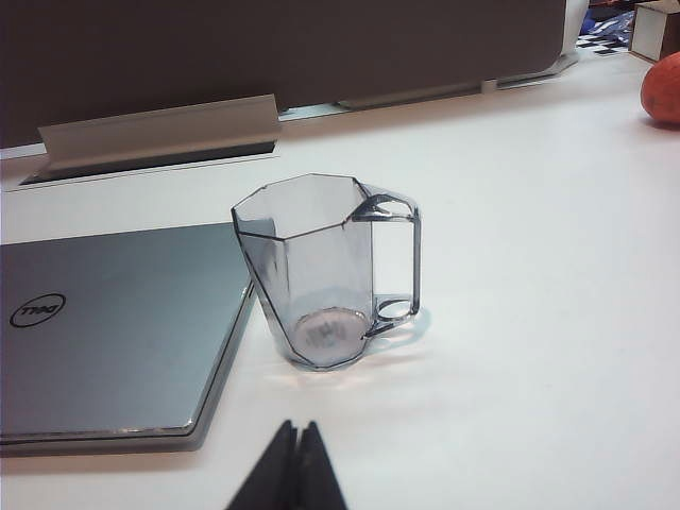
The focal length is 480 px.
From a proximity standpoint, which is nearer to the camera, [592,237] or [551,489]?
[551,489]

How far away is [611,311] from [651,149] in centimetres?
27.7

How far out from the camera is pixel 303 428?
0.268m

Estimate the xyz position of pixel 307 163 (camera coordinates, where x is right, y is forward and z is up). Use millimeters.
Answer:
(-48, 602, 113)

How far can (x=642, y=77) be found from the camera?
0.698 m

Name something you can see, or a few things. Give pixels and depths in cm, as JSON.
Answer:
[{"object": "closed silver laptop", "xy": [107, 330], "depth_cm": 33.6}]

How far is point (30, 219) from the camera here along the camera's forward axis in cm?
57.7

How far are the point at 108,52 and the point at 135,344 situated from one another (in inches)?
21.73

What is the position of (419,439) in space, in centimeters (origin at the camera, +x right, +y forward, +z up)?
(3.8, 25.2, -9.7)

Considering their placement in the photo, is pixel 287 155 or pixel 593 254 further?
pixel 287 155

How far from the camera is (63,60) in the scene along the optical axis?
0.703 meters

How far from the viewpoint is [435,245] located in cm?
40.4

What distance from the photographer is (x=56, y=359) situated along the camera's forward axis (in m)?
0.318

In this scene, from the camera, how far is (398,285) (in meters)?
0.366

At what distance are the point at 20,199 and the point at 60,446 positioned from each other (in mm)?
489

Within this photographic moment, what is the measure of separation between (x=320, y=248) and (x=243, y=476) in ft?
0.405

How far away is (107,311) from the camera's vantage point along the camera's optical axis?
1.162 ft

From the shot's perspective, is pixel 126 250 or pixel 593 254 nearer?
pixel 593 254
